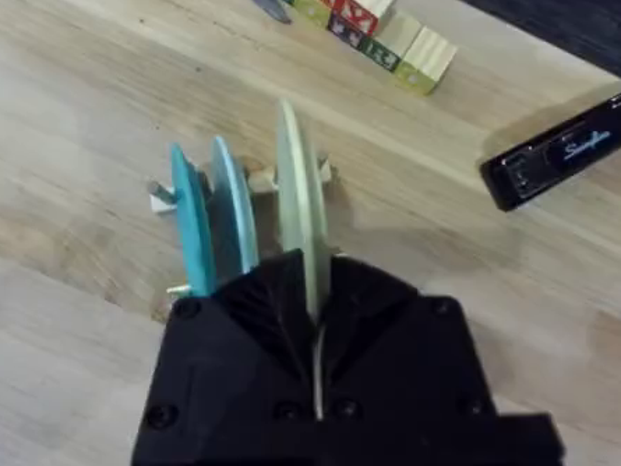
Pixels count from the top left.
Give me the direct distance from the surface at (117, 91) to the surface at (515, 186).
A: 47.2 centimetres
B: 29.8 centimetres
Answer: B: 29.8 centimetres
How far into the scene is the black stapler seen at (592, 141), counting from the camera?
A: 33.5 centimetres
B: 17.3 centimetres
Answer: A: 33.5 centimetres
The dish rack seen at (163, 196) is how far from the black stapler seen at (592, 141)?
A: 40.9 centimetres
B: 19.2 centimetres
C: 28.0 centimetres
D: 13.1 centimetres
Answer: C: 28.0 centimetres
